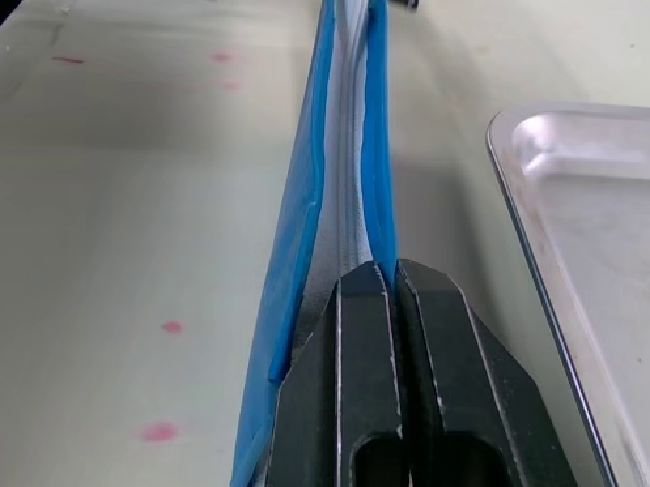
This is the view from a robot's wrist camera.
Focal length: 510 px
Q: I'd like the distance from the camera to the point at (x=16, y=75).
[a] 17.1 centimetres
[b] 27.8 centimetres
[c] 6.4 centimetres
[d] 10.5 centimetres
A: b
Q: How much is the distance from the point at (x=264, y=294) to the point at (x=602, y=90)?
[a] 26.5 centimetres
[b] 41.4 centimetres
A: a
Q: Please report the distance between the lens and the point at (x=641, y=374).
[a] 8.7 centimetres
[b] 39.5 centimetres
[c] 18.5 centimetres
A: c
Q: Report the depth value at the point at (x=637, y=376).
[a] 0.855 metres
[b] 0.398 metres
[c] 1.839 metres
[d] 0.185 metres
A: d
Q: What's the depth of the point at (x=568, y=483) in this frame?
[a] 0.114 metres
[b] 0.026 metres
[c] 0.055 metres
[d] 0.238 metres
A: c
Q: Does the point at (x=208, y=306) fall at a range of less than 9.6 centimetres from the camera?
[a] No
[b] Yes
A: a
